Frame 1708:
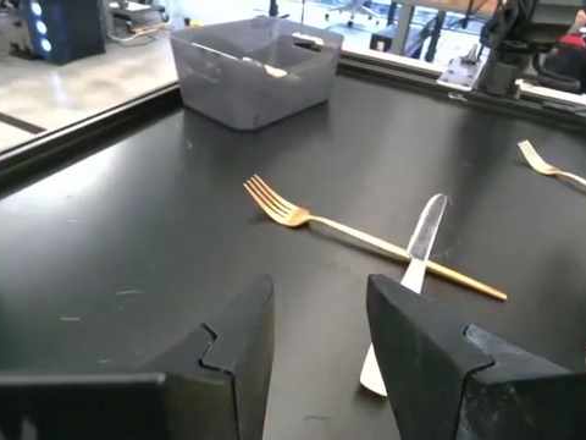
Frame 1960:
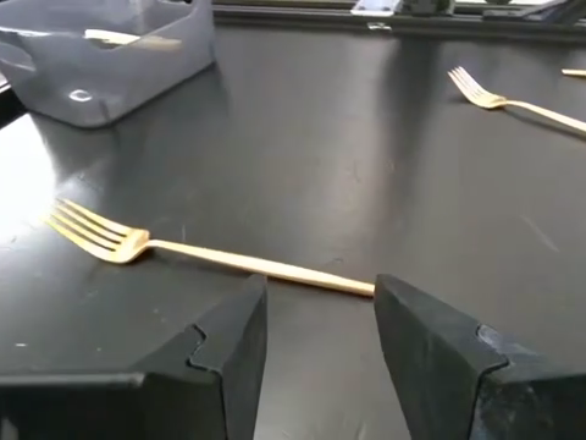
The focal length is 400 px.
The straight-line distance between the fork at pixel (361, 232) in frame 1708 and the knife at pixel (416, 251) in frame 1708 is 4.5 cm.
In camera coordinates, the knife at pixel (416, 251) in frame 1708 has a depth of 31.3 cm.
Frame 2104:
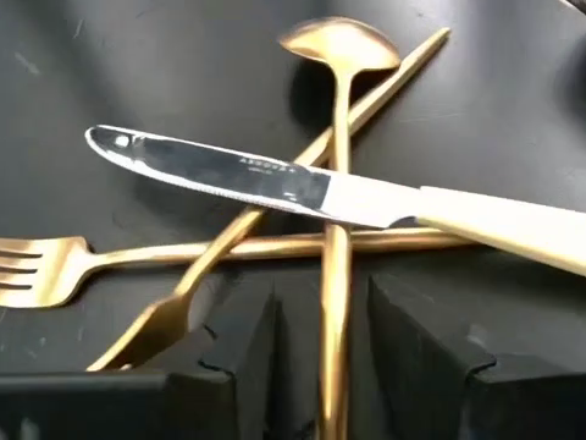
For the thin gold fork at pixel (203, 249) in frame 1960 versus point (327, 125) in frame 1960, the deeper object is point (327, 125) in frame 1960.
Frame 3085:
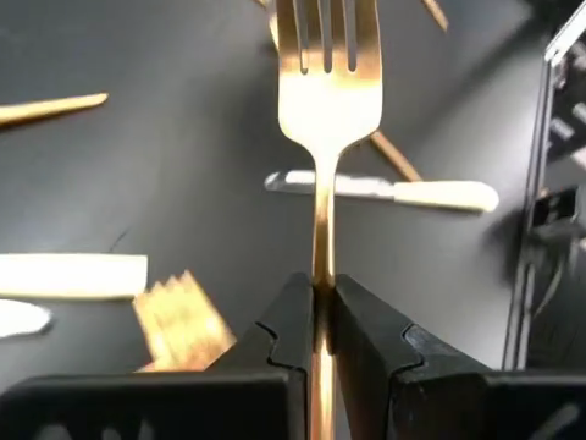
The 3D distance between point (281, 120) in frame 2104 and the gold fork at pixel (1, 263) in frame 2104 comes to 9.6 cm.
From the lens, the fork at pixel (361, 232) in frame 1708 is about 32.3 cm away.
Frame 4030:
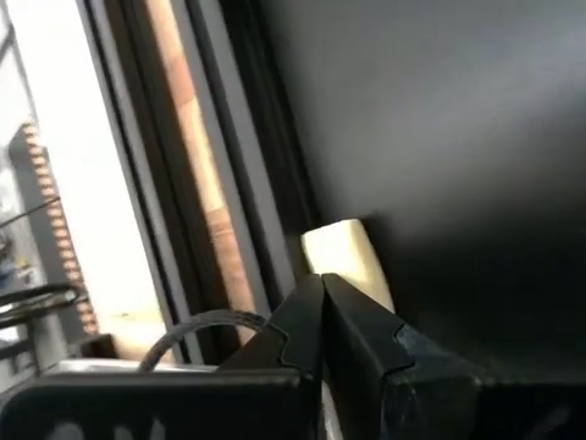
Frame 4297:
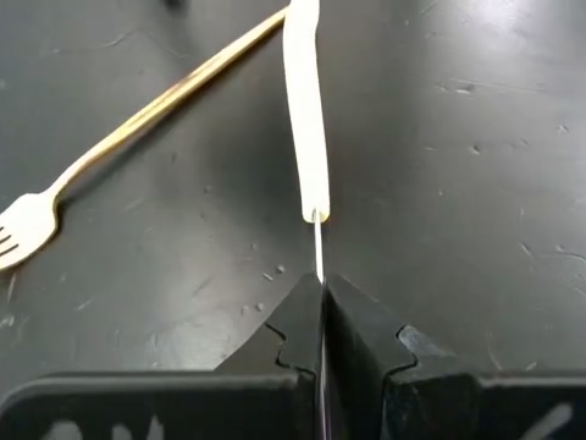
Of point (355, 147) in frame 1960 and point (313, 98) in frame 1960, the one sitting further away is point (313, 98) in frame 1960.
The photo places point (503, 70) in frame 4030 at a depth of 8.4 cm.
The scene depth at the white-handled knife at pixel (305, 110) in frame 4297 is 15.2 cm.
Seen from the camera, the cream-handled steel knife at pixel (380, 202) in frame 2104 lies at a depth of 9.6 cm.
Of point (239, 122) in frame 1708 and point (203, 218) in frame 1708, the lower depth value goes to point (203, 218) in frame 1708.
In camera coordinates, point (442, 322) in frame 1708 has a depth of 7.5 cm.
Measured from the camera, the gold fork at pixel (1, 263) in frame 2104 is 11.4 cm away.
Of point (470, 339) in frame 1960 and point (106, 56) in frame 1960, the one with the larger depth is point (106, 56) in frame 1960.
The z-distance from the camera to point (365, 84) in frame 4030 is 10.2 cm.
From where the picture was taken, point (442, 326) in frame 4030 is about 9.9 cm away.
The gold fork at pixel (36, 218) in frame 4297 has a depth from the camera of 14.2 cm.
